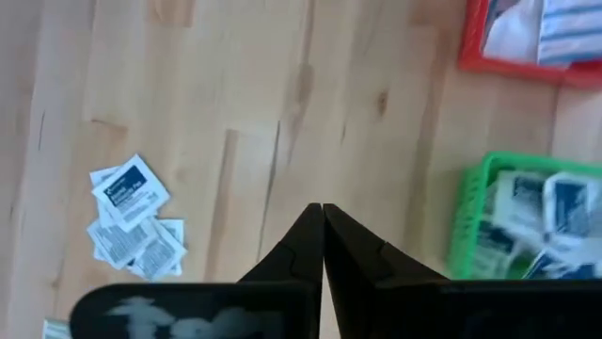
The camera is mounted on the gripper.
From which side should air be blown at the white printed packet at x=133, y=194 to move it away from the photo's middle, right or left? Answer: right
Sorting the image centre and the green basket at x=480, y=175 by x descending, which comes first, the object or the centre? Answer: the object
